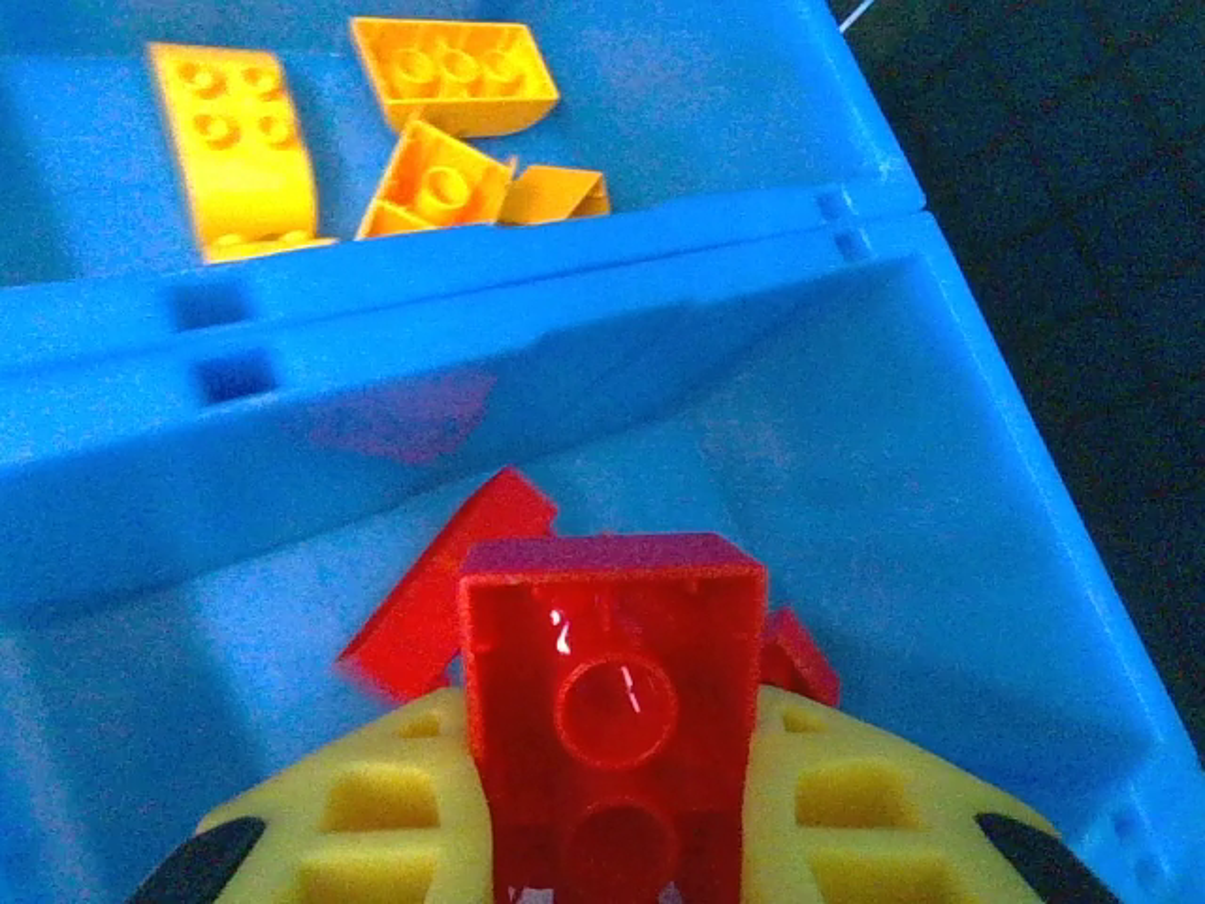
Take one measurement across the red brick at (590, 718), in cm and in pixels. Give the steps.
Physical span ≈ 2.7 cm
Endpoints: (467, 718), (754, 718)
Span in the image = 754 - 467 = 287 px
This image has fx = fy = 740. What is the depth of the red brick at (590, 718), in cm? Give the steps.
Distance = focal length · physical span / span in the image = 740 · 2.7 / 287 = 7.0 cm
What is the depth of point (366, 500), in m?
0.185
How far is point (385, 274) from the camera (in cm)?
11.3
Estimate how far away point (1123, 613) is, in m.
0.176
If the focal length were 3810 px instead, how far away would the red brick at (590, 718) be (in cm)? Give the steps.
Distance = focal length · physical span / span in the image = 3810 · 2.7 / 287 = 35.8 cm
